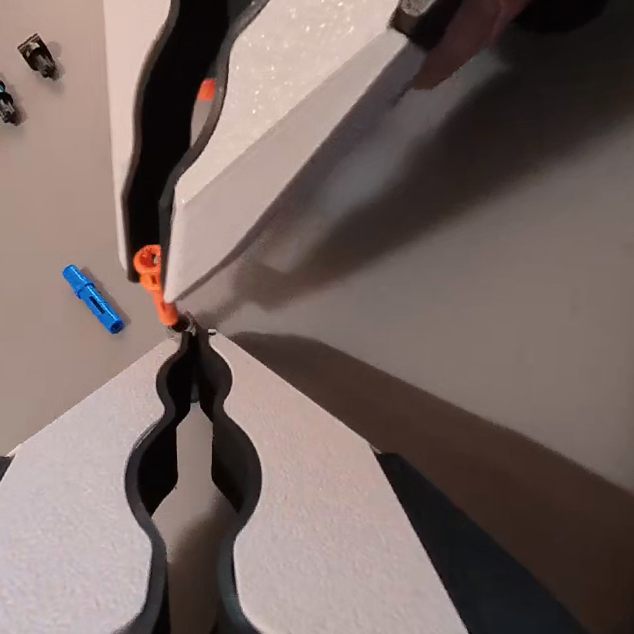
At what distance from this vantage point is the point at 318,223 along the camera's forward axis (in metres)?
0.170

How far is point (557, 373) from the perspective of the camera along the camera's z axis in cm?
15.0

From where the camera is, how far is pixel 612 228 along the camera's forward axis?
162mm

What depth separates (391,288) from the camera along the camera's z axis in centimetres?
16.2

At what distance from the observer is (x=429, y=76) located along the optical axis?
0.124 meters

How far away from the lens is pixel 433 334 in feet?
0.512

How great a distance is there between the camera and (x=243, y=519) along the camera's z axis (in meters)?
0.099

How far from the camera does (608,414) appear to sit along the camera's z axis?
14.6 cm

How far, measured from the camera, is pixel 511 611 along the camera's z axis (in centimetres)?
7.3
